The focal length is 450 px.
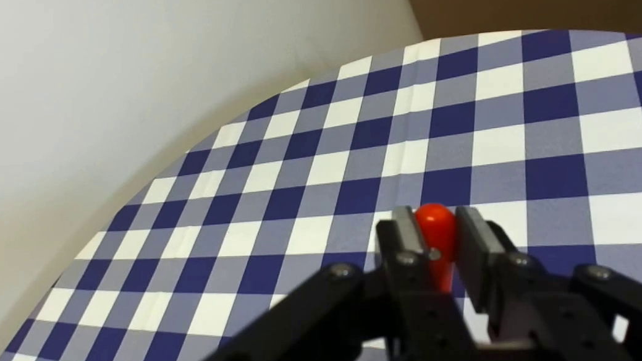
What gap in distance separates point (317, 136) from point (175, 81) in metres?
0.323

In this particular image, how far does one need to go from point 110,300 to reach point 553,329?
20.14 inches

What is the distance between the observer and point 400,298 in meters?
0.104

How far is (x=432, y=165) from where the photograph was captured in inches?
16.14

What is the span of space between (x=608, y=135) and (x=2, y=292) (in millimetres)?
706

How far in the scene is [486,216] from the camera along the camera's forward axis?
13.88 inches

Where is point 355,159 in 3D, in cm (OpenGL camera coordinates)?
(3.6, 2.1, -46.2)

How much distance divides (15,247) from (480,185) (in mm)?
579

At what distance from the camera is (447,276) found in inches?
6.50

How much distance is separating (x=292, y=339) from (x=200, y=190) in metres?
0.485

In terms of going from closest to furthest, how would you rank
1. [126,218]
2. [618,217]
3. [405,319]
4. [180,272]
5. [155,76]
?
[405,319] < [618,217] < [180,272] < [126,218] < [155,76]

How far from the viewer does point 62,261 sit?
0.653 metres

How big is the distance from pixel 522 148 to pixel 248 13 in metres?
0.575

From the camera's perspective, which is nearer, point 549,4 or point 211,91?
point 211,91

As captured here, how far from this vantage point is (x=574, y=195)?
0.328 meters

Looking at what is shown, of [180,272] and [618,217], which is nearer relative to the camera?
[618,217]

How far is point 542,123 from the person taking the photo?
379mm

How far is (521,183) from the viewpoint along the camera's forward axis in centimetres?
35.5

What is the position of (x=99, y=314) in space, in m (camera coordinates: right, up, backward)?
(-0.238, -0.145, -0.503)

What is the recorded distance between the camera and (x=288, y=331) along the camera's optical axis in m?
0.098

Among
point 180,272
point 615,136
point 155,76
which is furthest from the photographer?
point 155,76

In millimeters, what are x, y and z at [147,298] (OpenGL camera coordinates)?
(-179, -123, -482)

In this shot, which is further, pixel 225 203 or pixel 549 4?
pixel 549 4
